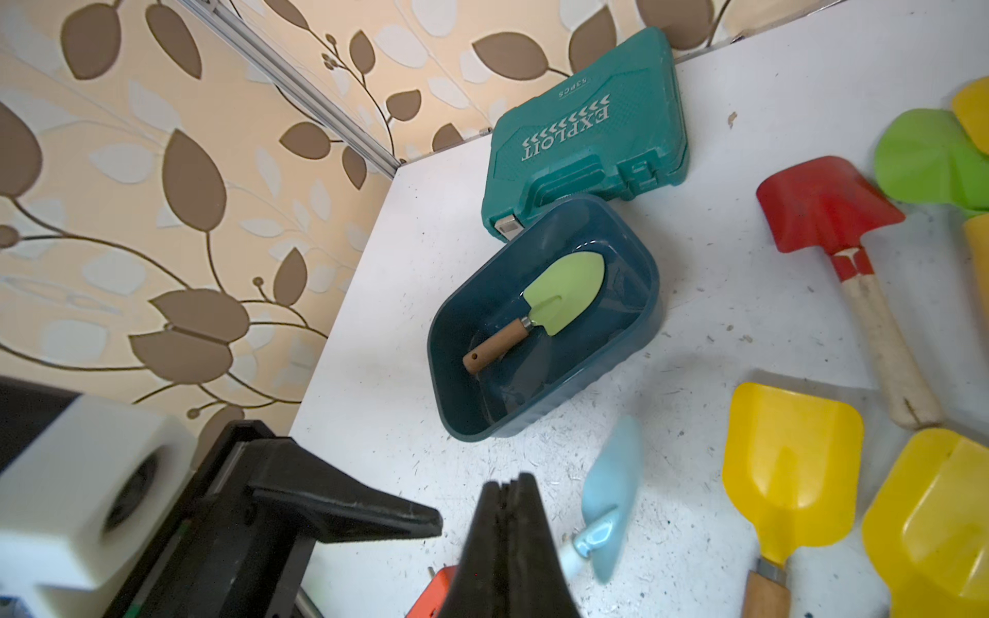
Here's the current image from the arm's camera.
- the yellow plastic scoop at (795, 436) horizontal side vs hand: Right.
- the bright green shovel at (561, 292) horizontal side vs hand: Right.
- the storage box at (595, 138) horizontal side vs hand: Right.
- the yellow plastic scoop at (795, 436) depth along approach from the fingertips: 10 centimetres.
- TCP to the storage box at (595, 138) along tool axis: 35 centimetres.
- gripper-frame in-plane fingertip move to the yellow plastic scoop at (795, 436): Right 19 centimetres / down 8 centimetres.
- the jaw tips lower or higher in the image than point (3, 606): Higher.
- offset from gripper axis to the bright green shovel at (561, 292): Right 6 centimetres / down 7 centimetres.
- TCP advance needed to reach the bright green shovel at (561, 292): 28 centimetres.
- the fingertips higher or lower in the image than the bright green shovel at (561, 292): Lower.
